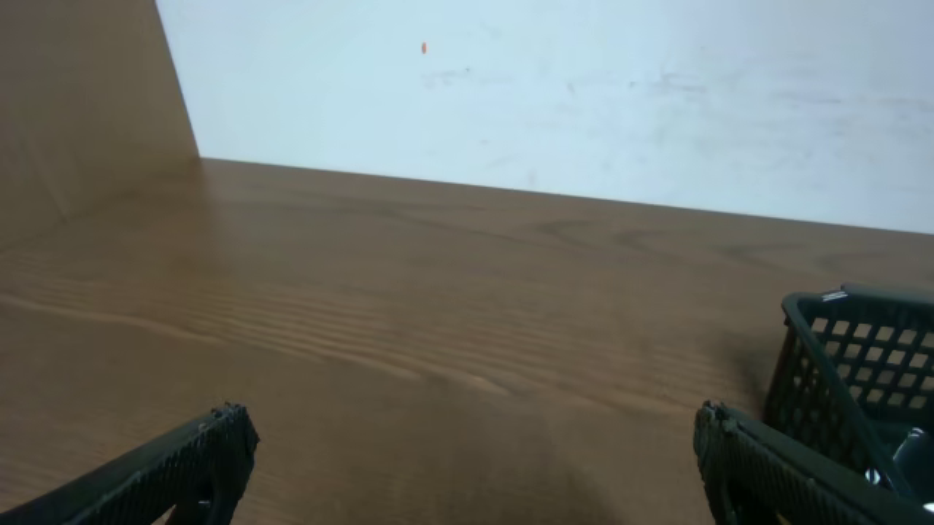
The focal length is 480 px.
range to the black basket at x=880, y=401 - 11.9 inches
the black basket lateral offset from the gripper axis - right by 10.4 inches
